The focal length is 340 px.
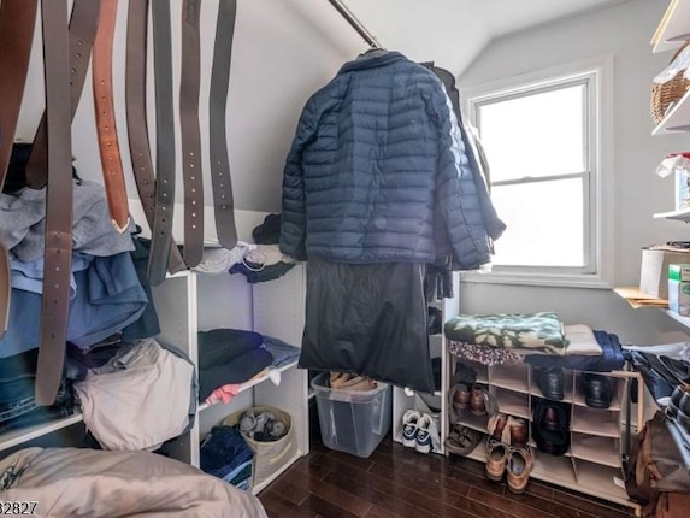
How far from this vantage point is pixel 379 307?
3.84 ft

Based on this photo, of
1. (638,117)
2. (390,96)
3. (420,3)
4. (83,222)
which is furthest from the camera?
(638,117)

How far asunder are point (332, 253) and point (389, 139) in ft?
1.39

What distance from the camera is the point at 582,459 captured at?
5.10 ft

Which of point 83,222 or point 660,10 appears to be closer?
point 83,222

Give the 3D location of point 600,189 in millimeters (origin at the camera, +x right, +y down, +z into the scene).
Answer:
(1384, -376, 1804)

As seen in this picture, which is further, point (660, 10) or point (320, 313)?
point (660, 10)

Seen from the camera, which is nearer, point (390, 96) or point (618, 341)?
point (390, 96)

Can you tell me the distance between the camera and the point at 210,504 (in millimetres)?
876

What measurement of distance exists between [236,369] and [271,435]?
530 mm

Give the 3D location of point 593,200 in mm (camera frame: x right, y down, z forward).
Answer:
(1380, -325, 1852)

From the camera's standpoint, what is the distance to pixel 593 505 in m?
1.41

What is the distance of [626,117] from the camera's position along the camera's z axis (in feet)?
5.64

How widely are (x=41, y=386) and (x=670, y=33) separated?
1.92m

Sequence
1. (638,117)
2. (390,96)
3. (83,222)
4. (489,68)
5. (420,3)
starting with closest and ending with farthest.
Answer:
(83,222), (390,96), (420,3), (638,117), (489,68)

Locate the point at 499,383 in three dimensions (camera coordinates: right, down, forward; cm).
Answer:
(78, 62, 169)

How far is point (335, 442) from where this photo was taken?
6.08 ft

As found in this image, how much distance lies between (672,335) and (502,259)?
888 millimetres

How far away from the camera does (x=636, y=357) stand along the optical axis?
132cm

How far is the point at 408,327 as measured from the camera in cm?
112

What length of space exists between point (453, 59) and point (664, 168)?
1.25 m

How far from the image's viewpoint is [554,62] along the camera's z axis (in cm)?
188

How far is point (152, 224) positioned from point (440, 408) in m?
1.84
